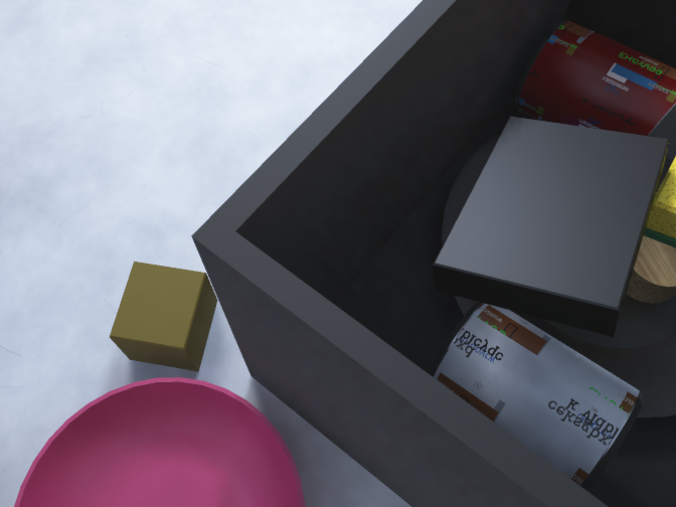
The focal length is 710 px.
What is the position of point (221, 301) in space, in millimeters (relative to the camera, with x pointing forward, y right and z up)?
(369, -61, -25)

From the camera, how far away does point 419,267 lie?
53.7 centimetres

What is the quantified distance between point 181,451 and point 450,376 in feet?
0.626

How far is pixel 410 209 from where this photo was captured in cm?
54.7

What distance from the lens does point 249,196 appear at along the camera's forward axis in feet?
1.030

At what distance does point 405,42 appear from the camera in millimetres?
351

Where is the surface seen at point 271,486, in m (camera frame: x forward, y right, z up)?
(0.454, -0.043, -0.150)

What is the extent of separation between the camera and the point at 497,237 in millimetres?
335

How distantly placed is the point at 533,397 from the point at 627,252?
0.121 metres

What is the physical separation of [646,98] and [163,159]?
369 millimetres

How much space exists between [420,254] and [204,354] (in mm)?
178

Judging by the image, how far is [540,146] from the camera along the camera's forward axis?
0.375 meters

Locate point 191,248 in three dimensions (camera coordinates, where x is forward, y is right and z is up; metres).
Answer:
(0.548, -0.114, 0.004)

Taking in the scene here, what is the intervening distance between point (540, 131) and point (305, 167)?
13.8 centimetres

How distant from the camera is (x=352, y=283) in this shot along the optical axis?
53.1 centimetres

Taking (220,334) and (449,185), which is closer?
(220,334)

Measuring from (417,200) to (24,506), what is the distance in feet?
1.124

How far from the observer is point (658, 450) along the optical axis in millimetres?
478

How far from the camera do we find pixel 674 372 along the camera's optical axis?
48.8cm
